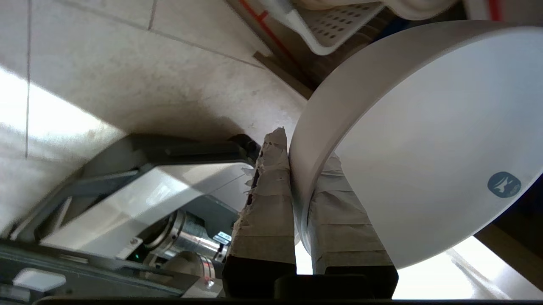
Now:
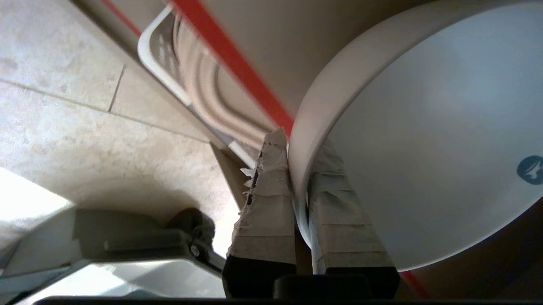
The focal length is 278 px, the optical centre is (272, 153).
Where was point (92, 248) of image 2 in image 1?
[155, 154]
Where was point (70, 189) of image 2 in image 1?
[120, 117]
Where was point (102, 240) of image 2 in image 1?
[162, 149]
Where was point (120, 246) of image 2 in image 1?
[181, 152]
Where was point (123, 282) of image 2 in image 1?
[187, 186]
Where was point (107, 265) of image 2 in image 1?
[172, 168]
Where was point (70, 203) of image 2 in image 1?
[122, 133]
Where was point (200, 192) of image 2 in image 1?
[244, 120]
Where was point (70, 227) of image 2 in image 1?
[128, 146]
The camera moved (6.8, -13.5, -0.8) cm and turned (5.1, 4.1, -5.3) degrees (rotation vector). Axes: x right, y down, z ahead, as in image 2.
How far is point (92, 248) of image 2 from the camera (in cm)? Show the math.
Match in image 1: (155, 154)
Lens distortion: small
Corrected for the turn = (155, 154) rotated by (-5.1, -4.1, 5.3) degrees = (130, 167)
Disparity in y = 167 - 248 = -81 px
Pixels from centre = 167 - 153 = 14 px
Depth = (focal length · move down - pixels from centre · move ahead) / disparity = (278 · (-13.5) - 14 · (-0.8)) / (-81) = (-3753 - (-11.2)) / (-81) = -3741.8 / (-81) = 46.2 cm
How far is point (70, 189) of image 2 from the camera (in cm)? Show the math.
Match in image 1: (120, 117)
Lens distortion: small
Corrected for the turn = (120, 117) rotated by (-5.1, -4.1, 5.3) degrees = (98, 126)
Disparity in y = 126 - 189 = -63 px
Pixels from centre = 126 - 153 = -27 px
Depth = (focal length · move down - pixels from centre · move ahead) / disparity = (278 · (-13.5) - (-27) · (-0.8)) / (-63) = (-3753 - 21.6) / (-63) = -3774.6 / (-63) = 59.9 cm
